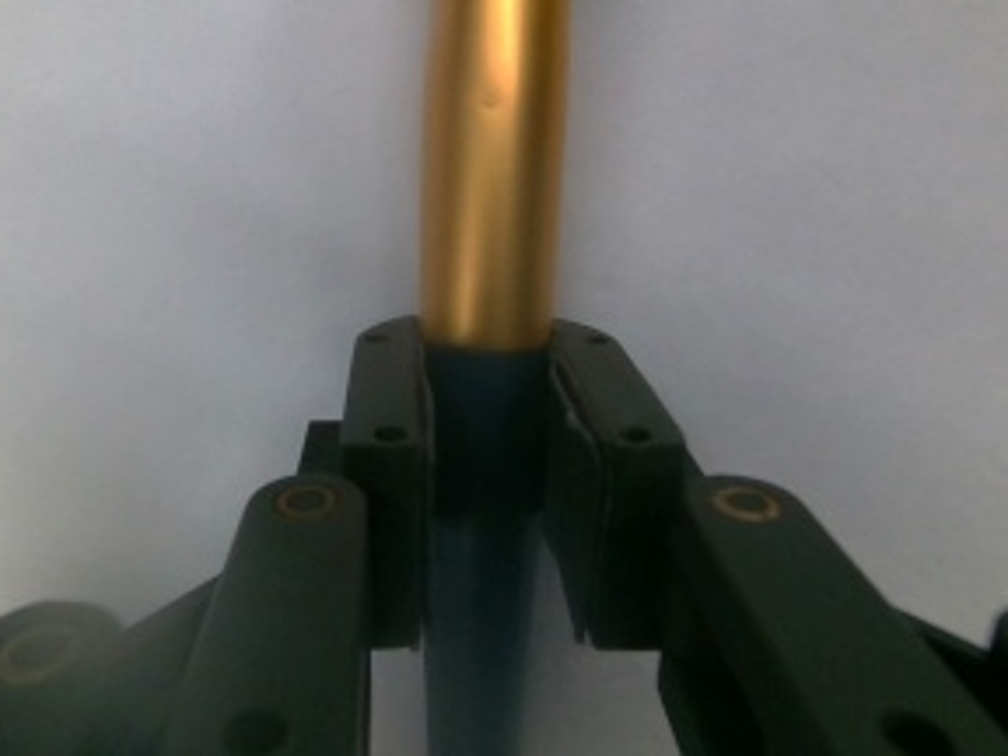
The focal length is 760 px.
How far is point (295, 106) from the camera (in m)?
0.107
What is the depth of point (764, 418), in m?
0.108
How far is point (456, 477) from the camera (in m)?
0.081
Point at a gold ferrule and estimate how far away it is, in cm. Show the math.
Location: (498, 43)
Edge pixels: (423, 141), (560, 145)
Size in the image = sqrt((560 - 423)**2 + (145 - 141)**2) = 137 px
True size ~ 1.4 cm
Depth = focal length * true size / size in the image = 760 * 1.4 / 137 = 7.8 cm
